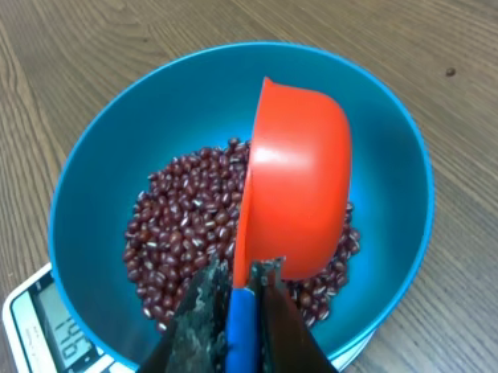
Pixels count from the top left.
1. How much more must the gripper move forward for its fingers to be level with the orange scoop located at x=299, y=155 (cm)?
Approximately 3.1 centimeters.
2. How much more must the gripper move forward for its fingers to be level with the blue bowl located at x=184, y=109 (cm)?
Approximately 16.7 centimeters.
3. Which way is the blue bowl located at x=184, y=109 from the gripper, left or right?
Left, as far as I can tell.
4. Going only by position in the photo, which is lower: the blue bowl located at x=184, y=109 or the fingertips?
The fingertips are lower in the photo.
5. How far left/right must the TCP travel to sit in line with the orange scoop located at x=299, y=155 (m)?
Estimate: 0.013 meters right.
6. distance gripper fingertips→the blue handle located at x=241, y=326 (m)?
Distance is 0.025 meters.
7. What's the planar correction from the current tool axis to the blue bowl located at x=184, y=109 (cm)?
Move 4.0 centimeters left and 2.2 centimeters down.
